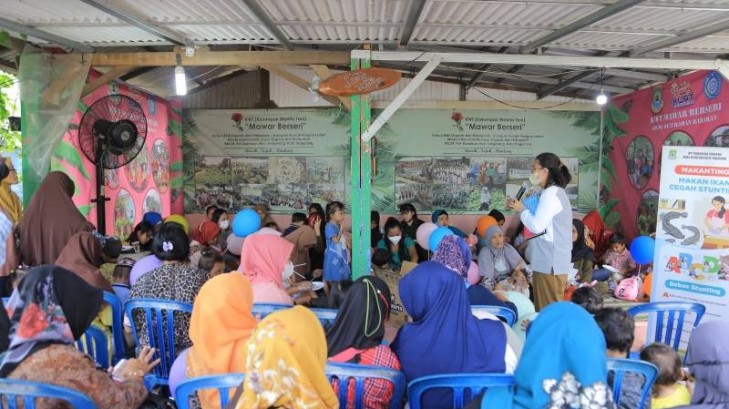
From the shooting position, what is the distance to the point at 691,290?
145 inches

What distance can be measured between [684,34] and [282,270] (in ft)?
11.5

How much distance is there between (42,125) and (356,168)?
258 centimetres

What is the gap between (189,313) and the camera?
8.98ft

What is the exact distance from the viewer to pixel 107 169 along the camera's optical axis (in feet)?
18.9

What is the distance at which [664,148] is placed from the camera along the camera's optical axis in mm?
3881

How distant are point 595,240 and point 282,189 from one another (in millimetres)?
4601

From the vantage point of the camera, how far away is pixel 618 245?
557 cm

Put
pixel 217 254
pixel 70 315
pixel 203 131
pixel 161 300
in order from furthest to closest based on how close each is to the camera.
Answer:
pixel 203 131
pixel 217 254
pixel 161 300
pixel 70 315

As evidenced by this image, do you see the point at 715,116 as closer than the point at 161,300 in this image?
No

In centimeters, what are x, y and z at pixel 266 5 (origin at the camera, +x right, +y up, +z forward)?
(-65, 131, 346)

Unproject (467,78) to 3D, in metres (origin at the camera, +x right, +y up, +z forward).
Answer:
(1.53, 1.88, 7.82)

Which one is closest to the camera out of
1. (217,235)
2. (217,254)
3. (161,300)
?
(161,300)

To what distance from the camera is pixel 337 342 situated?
2.11 metres

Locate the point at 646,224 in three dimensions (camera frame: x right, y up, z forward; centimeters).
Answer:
(369, -26, 684)

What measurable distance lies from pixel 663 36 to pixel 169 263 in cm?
407

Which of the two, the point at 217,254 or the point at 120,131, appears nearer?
the point at 217,254

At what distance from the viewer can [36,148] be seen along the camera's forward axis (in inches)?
167

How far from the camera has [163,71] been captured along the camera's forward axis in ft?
20.4

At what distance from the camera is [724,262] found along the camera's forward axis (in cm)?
354

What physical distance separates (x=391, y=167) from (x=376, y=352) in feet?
20.1

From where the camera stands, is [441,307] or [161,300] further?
[161,300]

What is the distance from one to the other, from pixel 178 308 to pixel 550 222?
7.75ft
